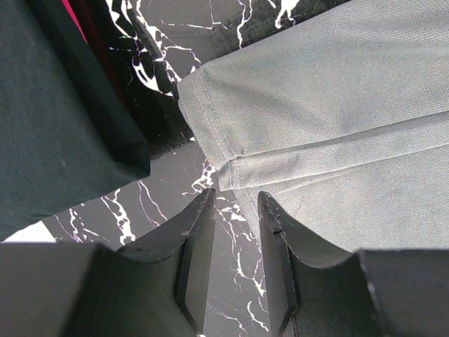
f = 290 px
> How far should the hand move laterally to line up with the grey cloth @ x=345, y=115?
6.9 centimeters to the right
> how far ahead of the gripper tips is the grey cloth along its axis
6.2 centimeters
